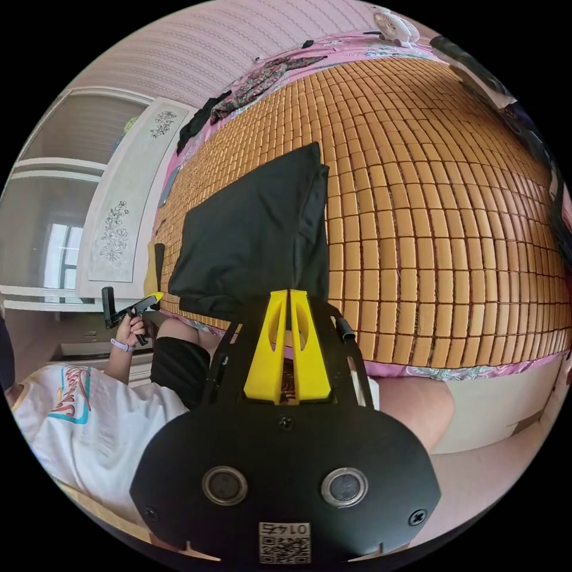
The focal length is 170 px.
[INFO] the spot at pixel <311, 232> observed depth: 23.8 centimetres
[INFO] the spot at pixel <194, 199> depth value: 51.5 centimetres
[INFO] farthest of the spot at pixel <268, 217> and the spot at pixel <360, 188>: The spot at pixel <268, 217>
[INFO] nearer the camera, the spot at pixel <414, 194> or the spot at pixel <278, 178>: The spot at pixel <414, 194>
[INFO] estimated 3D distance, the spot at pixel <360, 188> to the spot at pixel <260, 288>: 22.9 centimetres
